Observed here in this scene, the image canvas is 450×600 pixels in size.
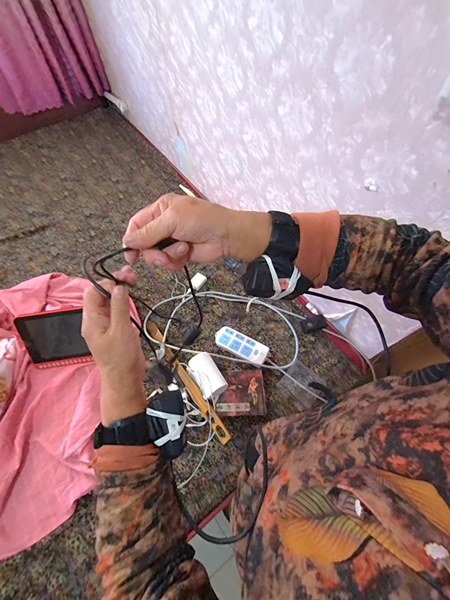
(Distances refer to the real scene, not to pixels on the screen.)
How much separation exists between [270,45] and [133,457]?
83.6 cm

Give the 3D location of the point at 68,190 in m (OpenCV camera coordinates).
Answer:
(-0.766, -0.536, 1.347)

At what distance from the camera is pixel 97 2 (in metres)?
1.194

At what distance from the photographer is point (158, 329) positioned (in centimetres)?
98.7

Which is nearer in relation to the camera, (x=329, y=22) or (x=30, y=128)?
(x=329, y=22)

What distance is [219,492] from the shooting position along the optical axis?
761mm

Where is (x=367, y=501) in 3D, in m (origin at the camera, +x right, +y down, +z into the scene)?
(0.097, 0.137, 0.187)

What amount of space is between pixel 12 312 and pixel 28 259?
11.45 inches

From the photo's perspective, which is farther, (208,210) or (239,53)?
(239,53)

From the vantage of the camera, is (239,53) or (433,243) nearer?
(433,243)

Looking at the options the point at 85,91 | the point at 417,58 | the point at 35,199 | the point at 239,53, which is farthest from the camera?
the point at 85,91

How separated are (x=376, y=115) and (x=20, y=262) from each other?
1338 mm

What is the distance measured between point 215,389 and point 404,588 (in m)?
0.677

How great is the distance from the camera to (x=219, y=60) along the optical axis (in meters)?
0.781

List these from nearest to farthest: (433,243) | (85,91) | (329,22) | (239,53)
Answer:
1. (433,243)
2. (329,22)
3. (239,53)
4. (85,91)

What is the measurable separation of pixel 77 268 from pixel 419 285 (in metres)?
1.205

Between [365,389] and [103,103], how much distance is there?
79.22 inches

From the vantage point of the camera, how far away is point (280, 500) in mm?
258

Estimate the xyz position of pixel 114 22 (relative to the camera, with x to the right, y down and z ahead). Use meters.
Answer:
(-0.468, -1.172, 1.164)

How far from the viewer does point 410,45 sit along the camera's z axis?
1.397 feet

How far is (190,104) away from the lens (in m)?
1.024

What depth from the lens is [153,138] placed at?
1469 mm

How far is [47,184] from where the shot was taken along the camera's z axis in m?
1.360
